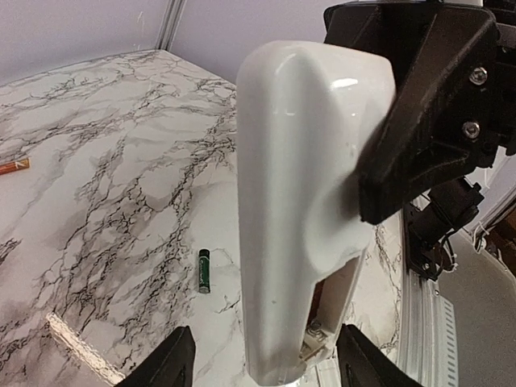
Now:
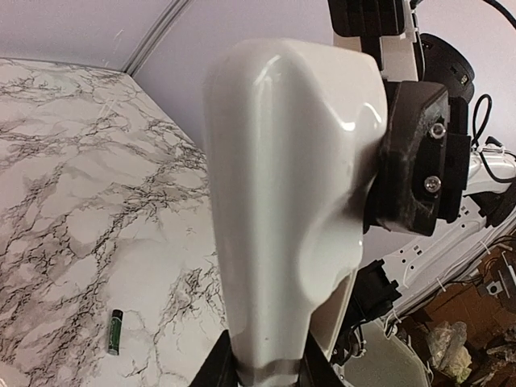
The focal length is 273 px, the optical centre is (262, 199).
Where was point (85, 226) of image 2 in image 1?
[157, 183]
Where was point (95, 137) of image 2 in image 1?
[148, 108]
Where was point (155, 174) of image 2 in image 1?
[215, 125]
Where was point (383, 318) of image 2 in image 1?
[470, 232]
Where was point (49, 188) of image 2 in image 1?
[116, 160]
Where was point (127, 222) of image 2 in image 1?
[198, 171]
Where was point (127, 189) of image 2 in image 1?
[191, 143]
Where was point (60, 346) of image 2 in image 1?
[151, 294]
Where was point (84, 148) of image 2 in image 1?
[140, 120]
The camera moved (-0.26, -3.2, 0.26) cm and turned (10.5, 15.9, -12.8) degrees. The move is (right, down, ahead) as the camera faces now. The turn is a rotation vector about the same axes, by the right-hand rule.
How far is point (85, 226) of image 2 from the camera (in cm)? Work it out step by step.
Match in image 1: (157, 183)
Lens distortion: too large to triangulate
Depth by eye ≈ 25.0 cm
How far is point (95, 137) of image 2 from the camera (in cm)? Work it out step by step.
Match in image 1: (148, 108)
Lens distortion: too large to triangulate
Depth by eye ≈ 35.8 cm
